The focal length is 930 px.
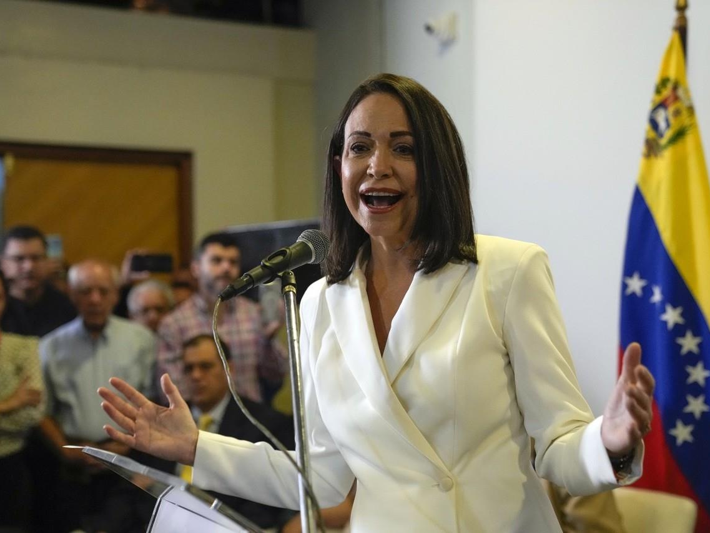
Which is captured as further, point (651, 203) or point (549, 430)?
point (651, 203)

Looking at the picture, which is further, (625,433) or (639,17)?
(639,17)

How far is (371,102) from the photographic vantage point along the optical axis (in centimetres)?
165

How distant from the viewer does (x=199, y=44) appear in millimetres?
6622

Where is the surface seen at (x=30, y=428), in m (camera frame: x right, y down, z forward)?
(-1.47, 0.74, 4.22)

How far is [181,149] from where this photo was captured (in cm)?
660

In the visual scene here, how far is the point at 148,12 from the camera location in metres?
6.48

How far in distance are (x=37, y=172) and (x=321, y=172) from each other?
2009mm

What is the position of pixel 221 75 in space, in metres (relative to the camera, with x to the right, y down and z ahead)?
(-0.96, -1.37, 6.70)

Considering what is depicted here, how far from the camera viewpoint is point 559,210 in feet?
13.7

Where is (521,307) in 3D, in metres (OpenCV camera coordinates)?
(0.27, 0.07, 1.53)

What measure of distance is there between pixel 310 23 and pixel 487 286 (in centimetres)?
577

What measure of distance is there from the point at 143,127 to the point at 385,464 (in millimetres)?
5321

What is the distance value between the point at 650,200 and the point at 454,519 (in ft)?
7.21

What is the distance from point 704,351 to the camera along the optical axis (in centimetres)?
320

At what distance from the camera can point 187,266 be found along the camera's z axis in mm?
6582

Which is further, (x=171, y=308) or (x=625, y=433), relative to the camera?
(x=171, y=308)

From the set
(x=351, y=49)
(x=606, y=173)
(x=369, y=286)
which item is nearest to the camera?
(x=369, y=286)

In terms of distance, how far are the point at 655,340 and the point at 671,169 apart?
60 cm

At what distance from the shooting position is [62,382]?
4340 millimetres

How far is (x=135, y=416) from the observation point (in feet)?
5.26

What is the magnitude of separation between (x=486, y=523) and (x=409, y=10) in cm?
454

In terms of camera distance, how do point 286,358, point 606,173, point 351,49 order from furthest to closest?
point 351,49, point 286,358, point 606,173
